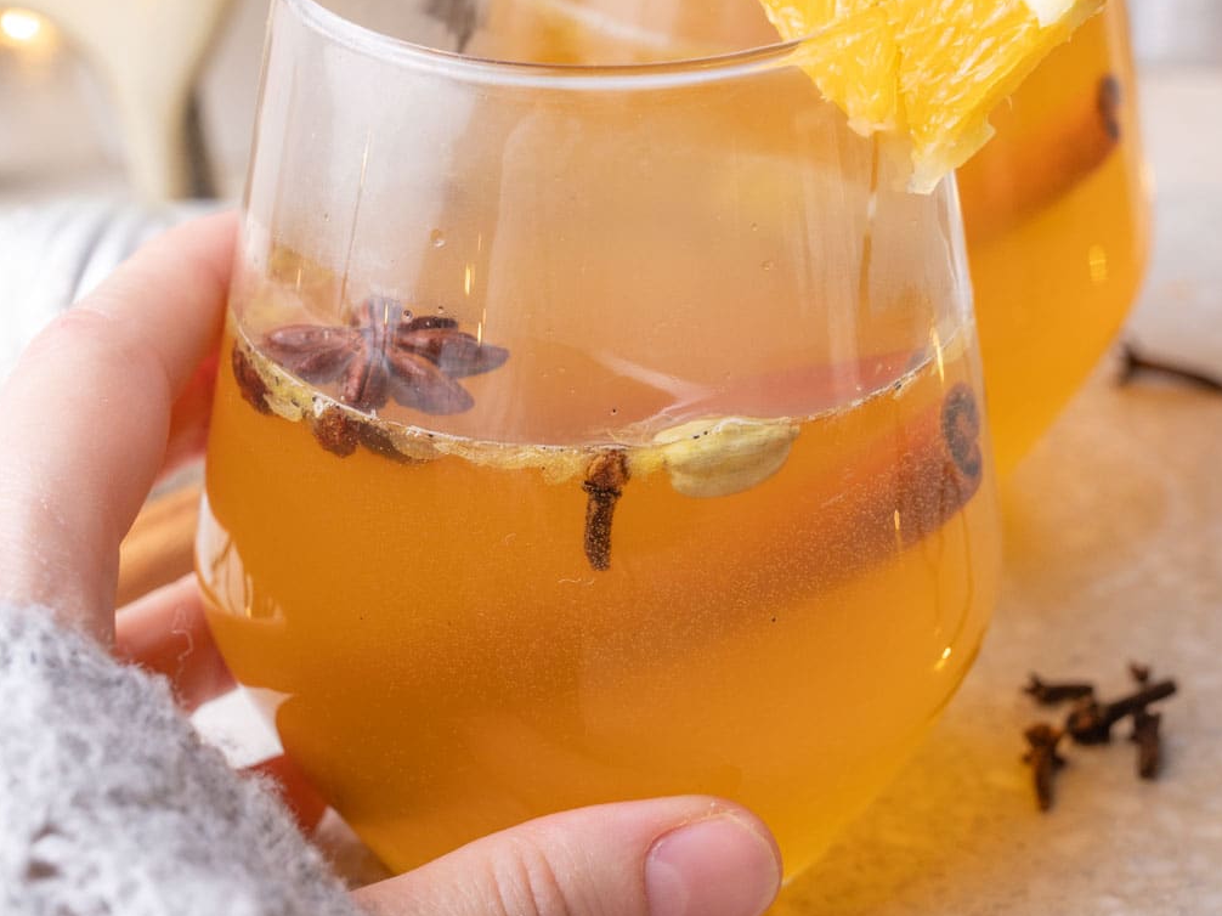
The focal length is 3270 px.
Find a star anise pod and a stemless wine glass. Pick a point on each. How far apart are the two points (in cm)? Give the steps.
Star anise pod: pixel (385, 357), depth ≈ 37.0 cm
Stemless wine glass: pixel (583, 388), depth ≈ 36.3 cm
Difference across the image ≈ 2.3 cm
Depth difference = 37.0 − 36.3 = 0.7 cm
Straight-line distance = √(difference across the image² + depth difference²) = √(2.3² + 0.7²) = 2.4 cm
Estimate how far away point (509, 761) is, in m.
0.380
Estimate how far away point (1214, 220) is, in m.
0.625
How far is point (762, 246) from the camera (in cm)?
36.5
